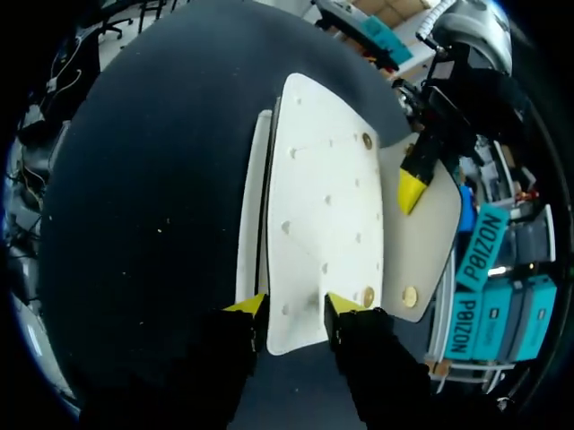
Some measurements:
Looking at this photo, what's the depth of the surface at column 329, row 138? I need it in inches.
It's 5.4 inches away.
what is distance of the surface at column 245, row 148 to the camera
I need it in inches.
6.5 inches or so.
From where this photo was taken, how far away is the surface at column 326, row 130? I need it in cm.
It's roughly 13.6 centimetres from the lens.
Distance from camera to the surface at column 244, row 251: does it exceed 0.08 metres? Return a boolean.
true
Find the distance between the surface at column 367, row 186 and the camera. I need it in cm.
It's about 16.6 centimetres away.
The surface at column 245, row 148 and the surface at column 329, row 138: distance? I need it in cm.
Around 7.9 centimetres.
